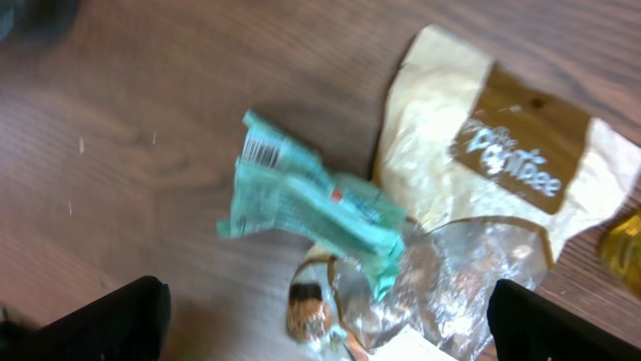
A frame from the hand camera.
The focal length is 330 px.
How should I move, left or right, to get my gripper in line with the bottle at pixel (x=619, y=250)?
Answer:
right
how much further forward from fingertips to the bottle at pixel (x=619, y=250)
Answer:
approx. 8.5 centimeters
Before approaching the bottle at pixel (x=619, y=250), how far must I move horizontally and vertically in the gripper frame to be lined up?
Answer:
right 18.0 centimeters / down 5.0 centimeters
